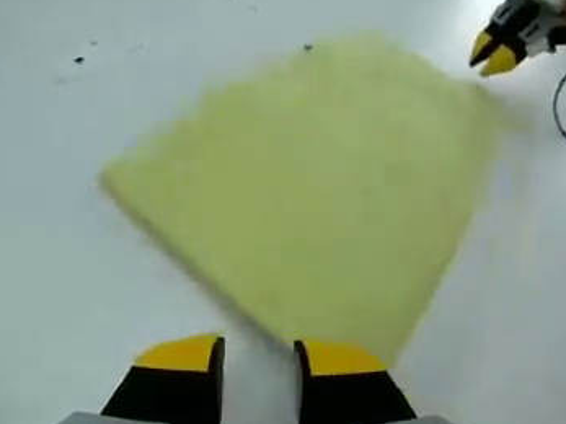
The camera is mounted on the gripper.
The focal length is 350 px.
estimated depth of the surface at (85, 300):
16.4 centimetres
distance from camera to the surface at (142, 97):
25.3 centimetres
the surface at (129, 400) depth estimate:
7.0 centimetres
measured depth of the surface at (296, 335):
17.7 centimetres
